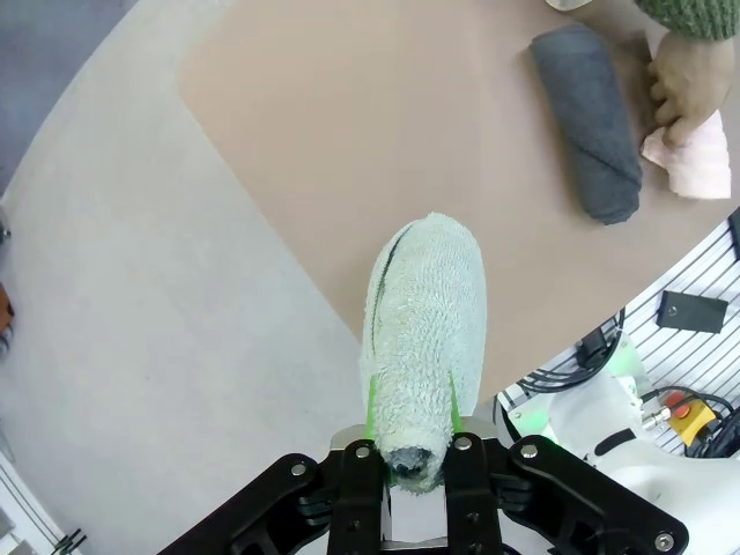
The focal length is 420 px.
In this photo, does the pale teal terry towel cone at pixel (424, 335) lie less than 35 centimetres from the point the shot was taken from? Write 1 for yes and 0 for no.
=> 1
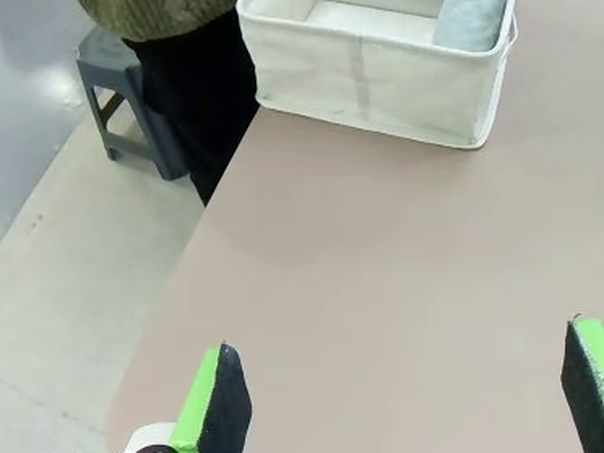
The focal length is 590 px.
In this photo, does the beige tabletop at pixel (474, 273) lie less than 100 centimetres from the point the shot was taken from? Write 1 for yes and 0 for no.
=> 1
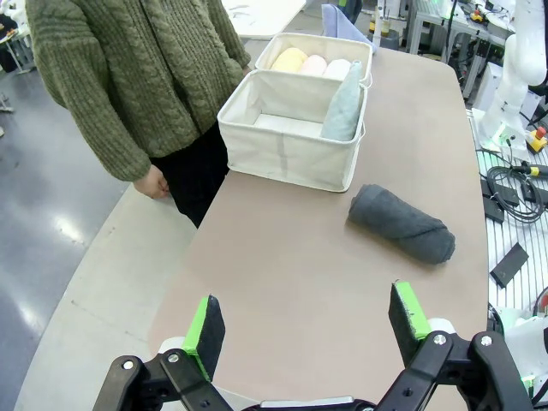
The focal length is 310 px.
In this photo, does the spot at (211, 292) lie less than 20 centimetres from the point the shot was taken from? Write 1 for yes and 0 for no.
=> 0
